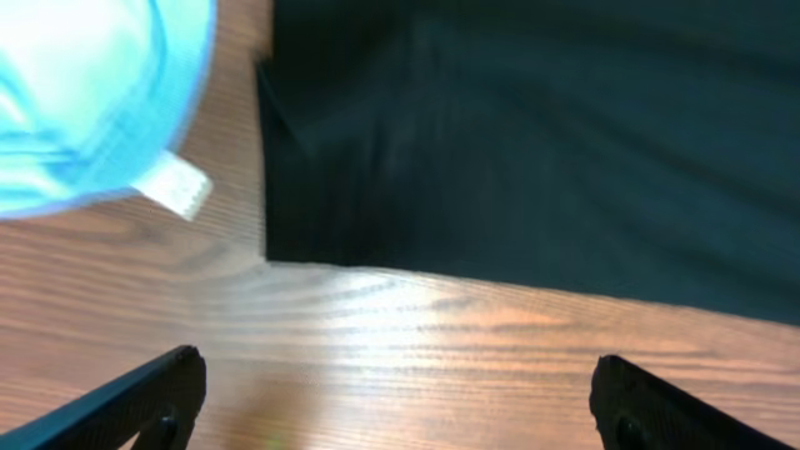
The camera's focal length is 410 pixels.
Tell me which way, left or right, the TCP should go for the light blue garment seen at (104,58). Left
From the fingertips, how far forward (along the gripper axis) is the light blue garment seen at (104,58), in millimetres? ~111 mm
